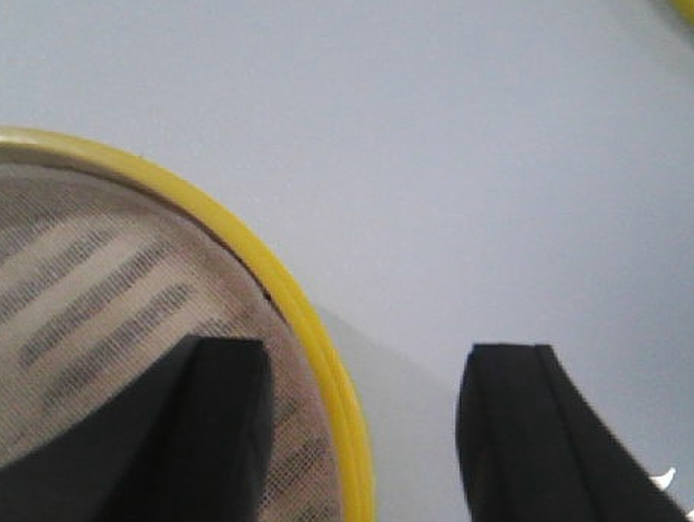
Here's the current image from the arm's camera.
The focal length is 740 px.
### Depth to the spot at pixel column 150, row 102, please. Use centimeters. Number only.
34.3

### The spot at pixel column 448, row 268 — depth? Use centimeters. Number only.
32.4

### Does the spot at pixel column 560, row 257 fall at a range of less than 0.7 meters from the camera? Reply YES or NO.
YES

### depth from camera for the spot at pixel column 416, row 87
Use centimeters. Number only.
34.4

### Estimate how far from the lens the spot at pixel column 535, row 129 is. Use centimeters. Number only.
33.8

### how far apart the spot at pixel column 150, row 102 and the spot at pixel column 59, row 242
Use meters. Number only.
0.087

